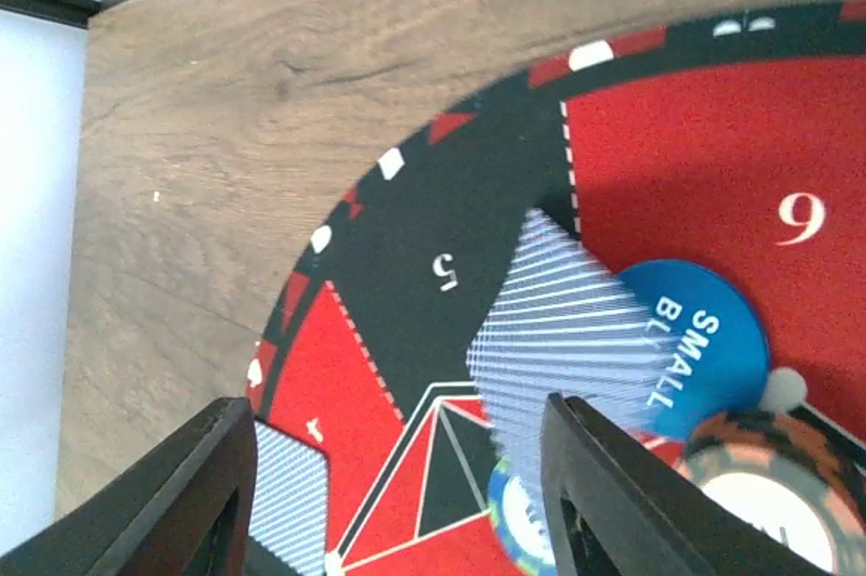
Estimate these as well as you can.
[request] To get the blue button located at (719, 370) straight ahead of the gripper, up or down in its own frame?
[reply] Down.
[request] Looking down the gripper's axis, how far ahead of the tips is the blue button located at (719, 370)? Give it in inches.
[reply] 1.9 inches.
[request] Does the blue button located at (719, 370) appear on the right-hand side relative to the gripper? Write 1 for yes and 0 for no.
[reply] 1
